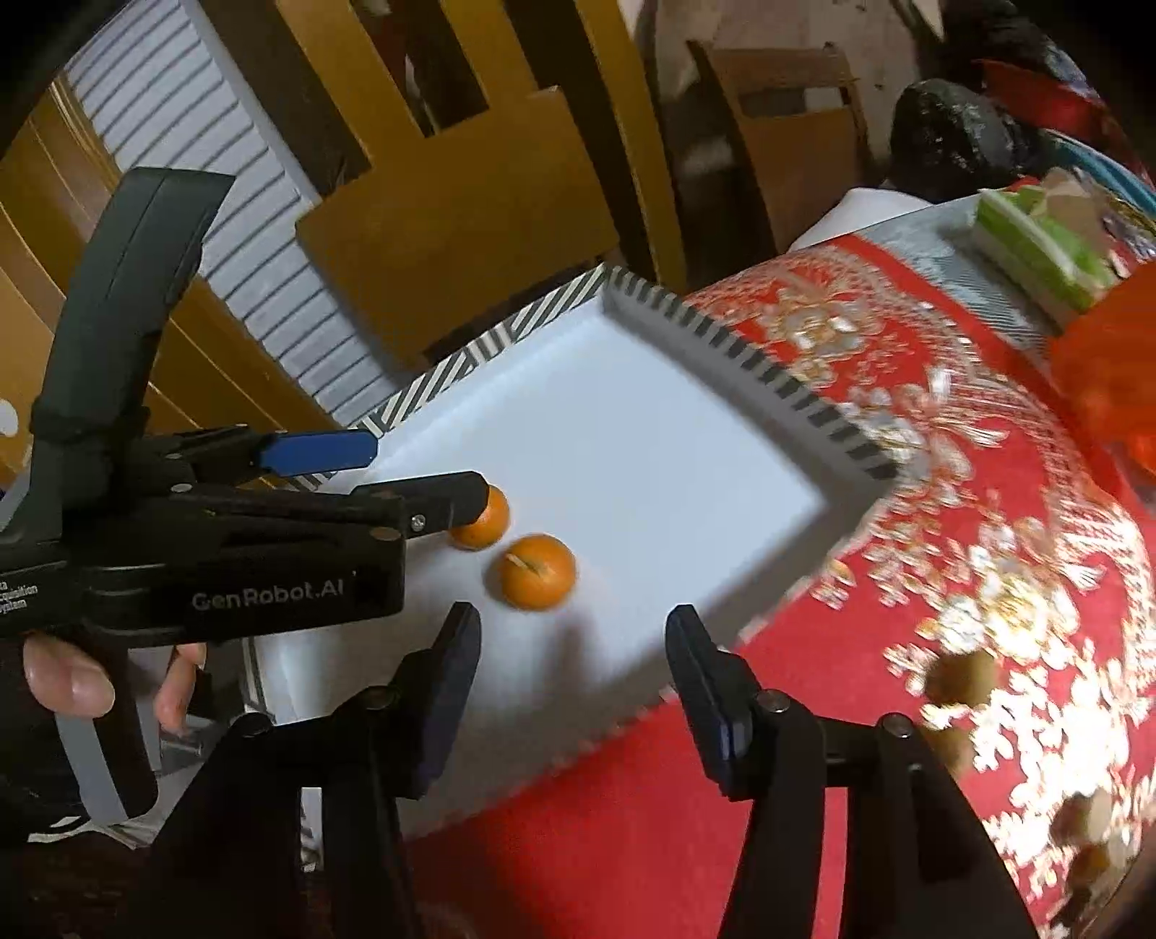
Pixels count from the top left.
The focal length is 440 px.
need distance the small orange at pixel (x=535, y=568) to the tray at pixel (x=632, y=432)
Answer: ~9.5cm.
